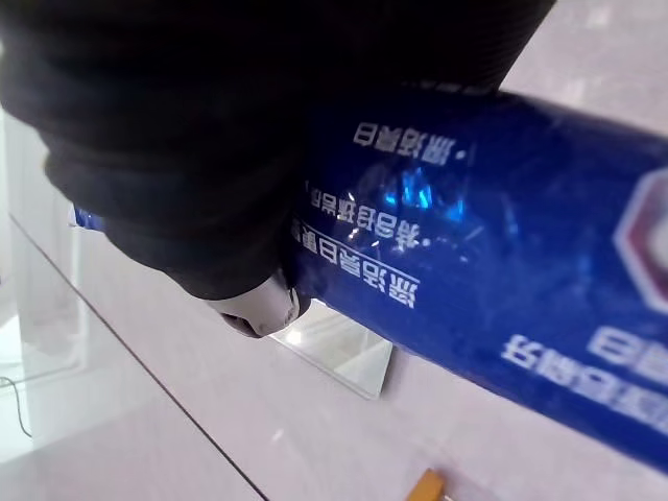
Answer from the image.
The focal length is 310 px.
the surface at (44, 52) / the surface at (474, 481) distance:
11 in
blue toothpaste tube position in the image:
(500, 304)
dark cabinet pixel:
no dark cabinet in this image
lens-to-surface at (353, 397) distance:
10 in
